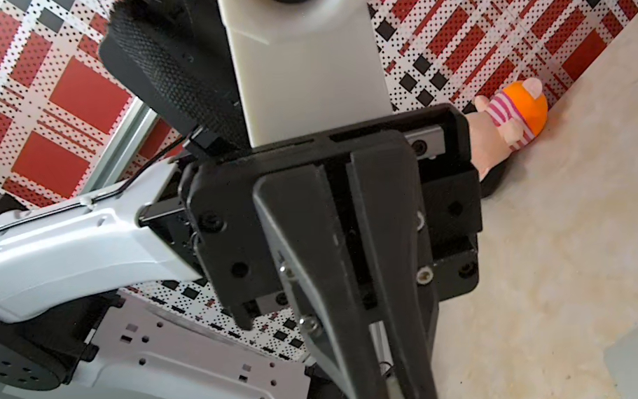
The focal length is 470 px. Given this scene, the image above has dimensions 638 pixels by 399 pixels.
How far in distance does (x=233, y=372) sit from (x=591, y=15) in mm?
632

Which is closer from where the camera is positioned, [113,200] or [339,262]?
[339,262]

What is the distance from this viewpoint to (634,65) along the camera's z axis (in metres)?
0.510

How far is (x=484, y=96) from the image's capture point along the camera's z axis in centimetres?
66.7

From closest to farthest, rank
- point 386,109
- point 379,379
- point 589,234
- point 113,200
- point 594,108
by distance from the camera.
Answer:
point 379,379 < point 386,109 < point 113,200 < point 589,234 < point 594,108

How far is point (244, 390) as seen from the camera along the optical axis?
1.501 ft

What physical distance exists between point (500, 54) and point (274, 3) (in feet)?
1.989

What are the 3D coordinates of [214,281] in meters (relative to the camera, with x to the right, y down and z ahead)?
(-0.033, 0.026, 0.169)

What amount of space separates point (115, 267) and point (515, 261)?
1.333 ft

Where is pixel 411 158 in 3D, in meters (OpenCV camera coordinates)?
(0.028, -0.011, 0.138)

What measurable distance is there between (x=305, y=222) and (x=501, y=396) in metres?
0.405

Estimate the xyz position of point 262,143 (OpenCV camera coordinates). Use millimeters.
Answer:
(-16, -17, 164)

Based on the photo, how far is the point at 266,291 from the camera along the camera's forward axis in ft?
0.567

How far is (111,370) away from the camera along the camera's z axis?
0.428 m

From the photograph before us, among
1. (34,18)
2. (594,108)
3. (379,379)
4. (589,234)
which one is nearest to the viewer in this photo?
(379,379)

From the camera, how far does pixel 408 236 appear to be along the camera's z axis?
124mm

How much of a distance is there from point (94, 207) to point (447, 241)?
0.251 m

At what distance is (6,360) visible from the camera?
40.6 cm

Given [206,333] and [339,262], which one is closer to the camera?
[339,262]

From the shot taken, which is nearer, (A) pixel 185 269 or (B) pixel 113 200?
(A) pixel 185 269

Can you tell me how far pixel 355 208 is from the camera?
0.441 feet

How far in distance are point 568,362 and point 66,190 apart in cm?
67.5

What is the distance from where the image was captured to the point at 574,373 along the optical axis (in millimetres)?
382
